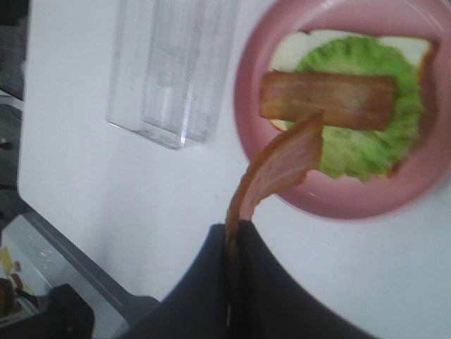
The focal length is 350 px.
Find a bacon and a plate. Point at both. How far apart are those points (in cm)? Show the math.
Bacon: pixel (353, 102), depth ≈ 28.6 cm
Plate: pixel (343, 198), depth ≈ 32.0 cm
Gap across the image ≈ 8.2 cm
Depth gap = 32.0 - 28.6 = 3.4 cm
Total distance = sqrt(gap across the image^2 + depth gap^2) = sqrt(8.2^2 + 3.4^2) = 8.9 cm
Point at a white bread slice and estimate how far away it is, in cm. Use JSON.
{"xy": [297, 45], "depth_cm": 32.3}
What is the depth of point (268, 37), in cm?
34.9
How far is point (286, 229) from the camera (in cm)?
36.4
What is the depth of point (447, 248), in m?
0.28
